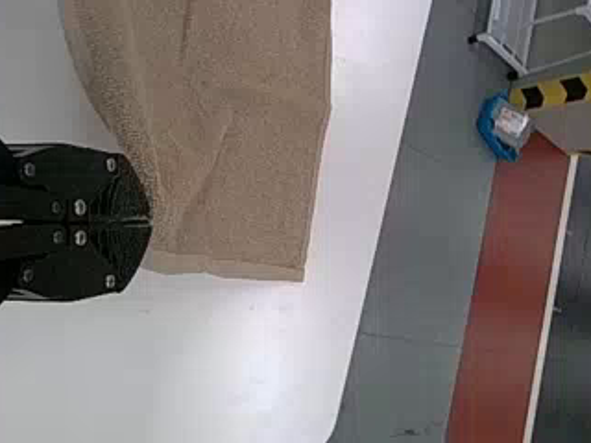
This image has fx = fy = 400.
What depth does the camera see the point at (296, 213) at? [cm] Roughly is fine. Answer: 44 cm
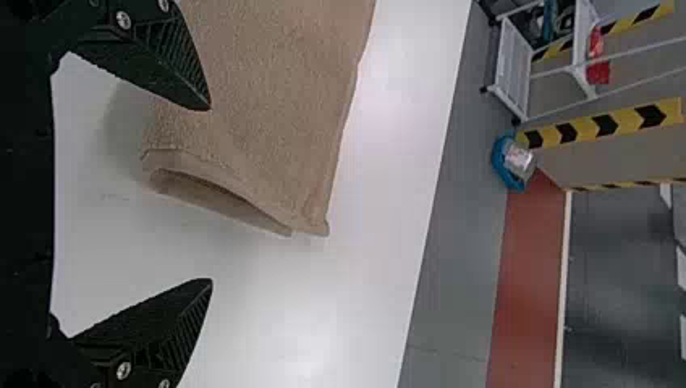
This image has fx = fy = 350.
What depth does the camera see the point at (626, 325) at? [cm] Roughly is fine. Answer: 337 cm
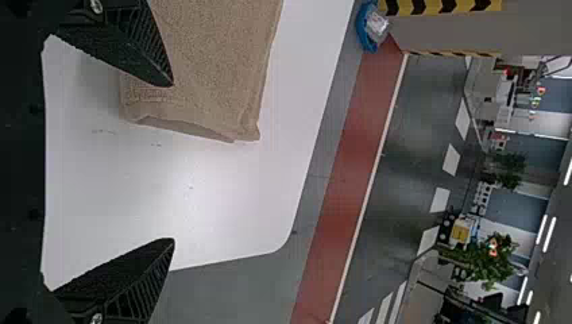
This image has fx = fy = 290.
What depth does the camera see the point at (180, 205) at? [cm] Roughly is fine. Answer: 32 cm
